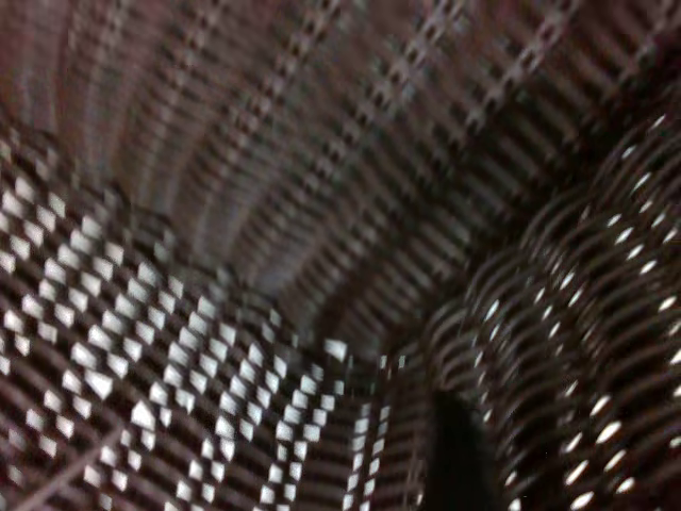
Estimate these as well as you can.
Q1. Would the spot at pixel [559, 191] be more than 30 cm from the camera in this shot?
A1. No

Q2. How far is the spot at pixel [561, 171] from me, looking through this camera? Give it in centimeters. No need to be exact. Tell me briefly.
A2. That's 18 cm.

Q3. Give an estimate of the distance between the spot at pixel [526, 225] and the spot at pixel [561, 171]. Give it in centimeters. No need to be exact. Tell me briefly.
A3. I'd say 2 cm.

